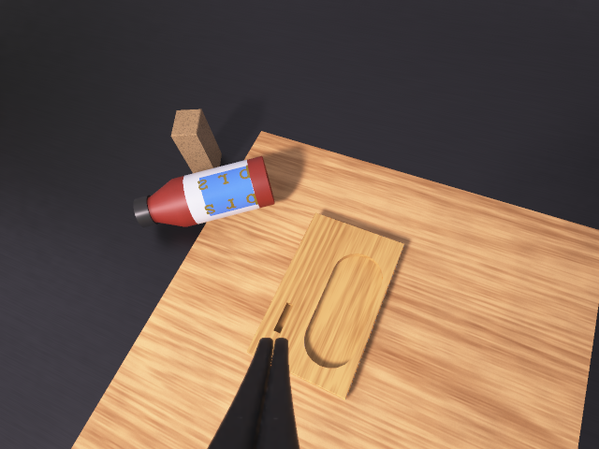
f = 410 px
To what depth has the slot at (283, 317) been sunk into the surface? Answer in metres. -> 0.007 m
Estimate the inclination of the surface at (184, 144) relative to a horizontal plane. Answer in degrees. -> 90 degrees
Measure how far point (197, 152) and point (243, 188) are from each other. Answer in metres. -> 0.067 m
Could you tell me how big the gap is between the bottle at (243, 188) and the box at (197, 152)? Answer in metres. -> 0.013 m
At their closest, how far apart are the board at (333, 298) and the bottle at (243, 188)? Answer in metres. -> 0.040 m
